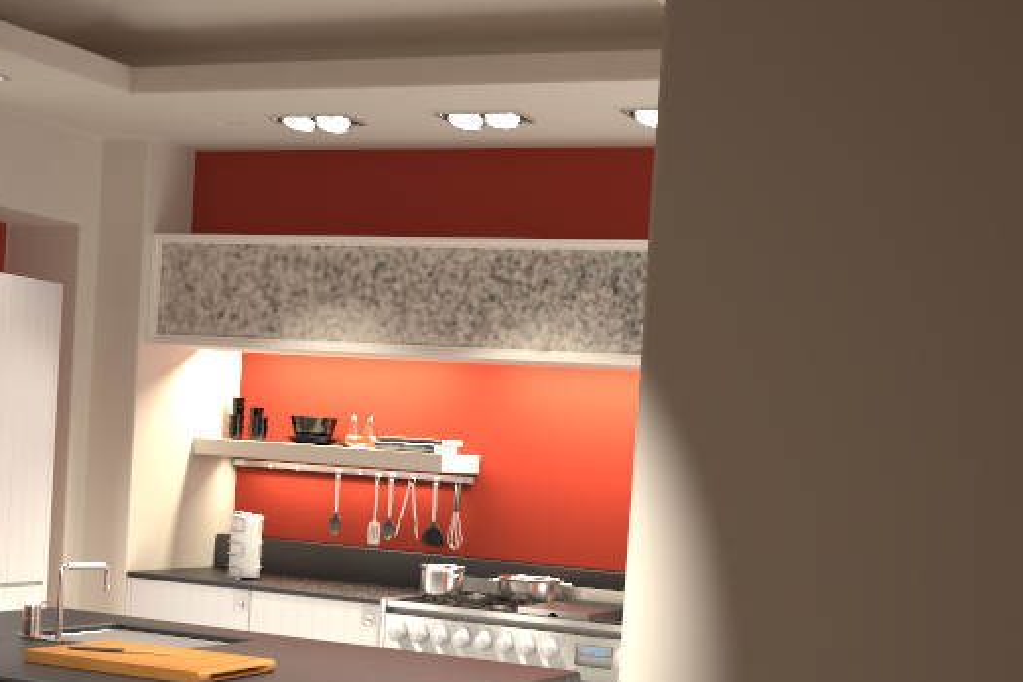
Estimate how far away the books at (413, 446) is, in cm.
815.2
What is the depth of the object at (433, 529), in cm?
832.9
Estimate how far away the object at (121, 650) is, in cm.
483.4
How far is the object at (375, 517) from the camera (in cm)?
848.2
